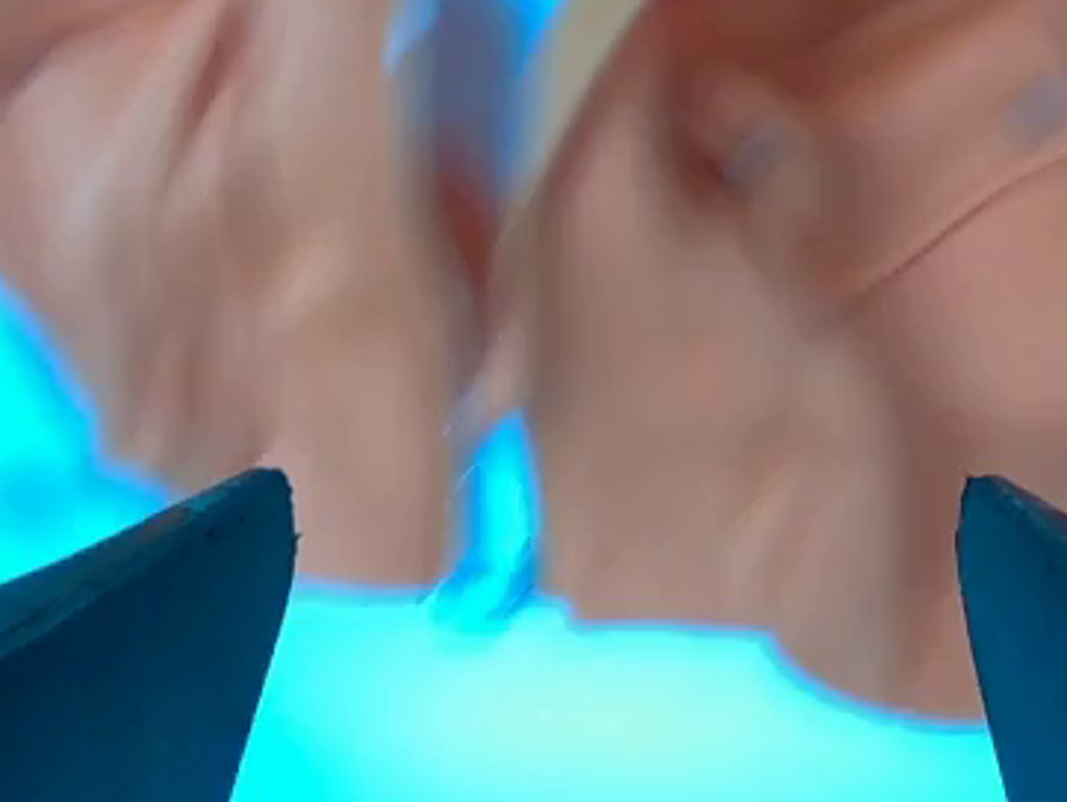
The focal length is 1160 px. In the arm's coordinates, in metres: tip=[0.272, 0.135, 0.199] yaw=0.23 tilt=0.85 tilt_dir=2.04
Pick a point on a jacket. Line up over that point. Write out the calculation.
Jacket: pixel (876, 154)
Going straight down, the gripper lands at: (804, 397)
Offset right in the picture ≈ 0.016 m
Offset up in the picture ≈ 0.062 m
Picture right, in the arm's axes = (cos(yaw), sin(yaw)) = (cos(0.23), sin(0.23)) = (0.974, 0.228)
Picture up, in the arm's axes = (-sin(yaw), cos(yaw)) = (-0.228, 0.974)
Move = offset right × picture right + offset up × picture up = 0.016 × (0.974, 0.228) + 0.062 × (-0.228, 0.974) = (0.001, 0.064) m
New position = tip + move = (0.272, 0.135) + (0.001, 0.064) = (0.273, 0.199) m
Distance to move = √(0.001² + 0.064²) = 0.064 m
Lined up before the move (within 0.02 m)? 0.064 ≥ 0.02, so no
